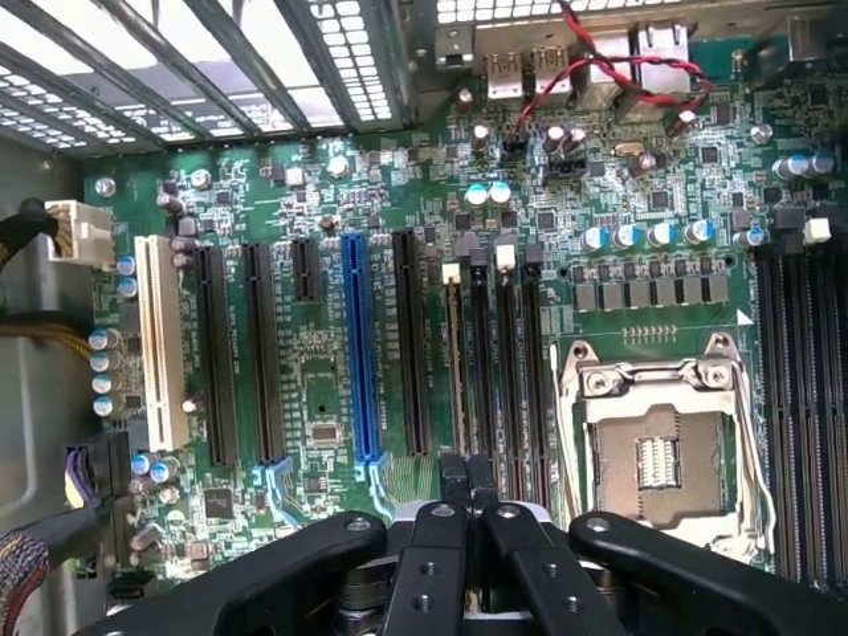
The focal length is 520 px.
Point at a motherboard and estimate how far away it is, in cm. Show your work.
Position in the image: (334, 312)
Edge pixels: (96, 319), (759, 305)
Size in the image = sqrt((759 - 96)**2 + (319 - 305)**2) = 663 px
Actual size ~ 27.3 cm
Depth = focal length * actual size / size in the image = 520 * 27.3 / 663 = 21.4 cm
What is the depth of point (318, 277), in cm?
21.2
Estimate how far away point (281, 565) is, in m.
0.087
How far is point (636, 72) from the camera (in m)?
0.181
